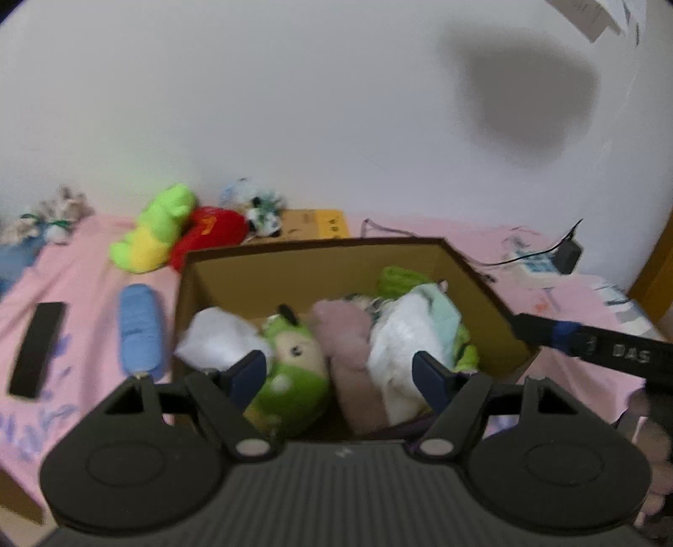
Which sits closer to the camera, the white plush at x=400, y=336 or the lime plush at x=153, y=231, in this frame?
Of the two, the white plush at x=400, y=336 and the lime plush at x=153, y=231, the one nearest the camera is the white plush.

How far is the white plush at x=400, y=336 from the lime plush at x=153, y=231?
The direct distance between the white plush at x=400, y=336 and the lime plush at x=153, y=231 works out to 37.9 centimeters.

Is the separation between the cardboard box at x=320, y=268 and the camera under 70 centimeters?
yes

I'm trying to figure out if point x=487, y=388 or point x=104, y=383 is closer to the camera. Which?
Between point x=487, y=388 and point x=104, y=383, the lens is nearest to point x=487, y=388.

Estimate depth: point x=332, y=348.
The range from the camera to point x=332, y=348 is 28.4 centimeters.

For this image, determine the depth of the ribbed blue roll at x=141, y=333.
In camera coordinates, the ribbed blue roll at x=141, y=333 has a depth of 31.4 centimeters.

